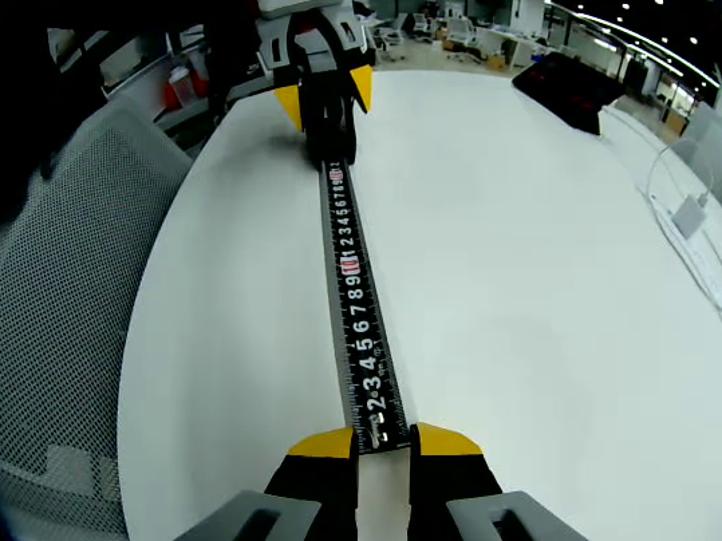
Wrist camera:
Q: Taking the spot at column 298, row 225 as the reference, how far behind it is the spot at column 591, row 150 in depth, in millimetres? Just the number.
A: 62
Q: Distance of the spot at column 478, row 213 from the lens, in millimetres? Just the number.
A: 204
Q: How much distance separates the camera from the spot at column 253, row 481, in millimetres? Just the number.
A: 108
Q: how much further back is the spot at column 184, row 165 compared to the spot at column 318, row 197
Give it in millimetres. Just the number.
A: 93
Q: Can you measure the spot at column 318, row 197 to the spot at column 478, row 213, in millimetres? Just the number.
A: 130
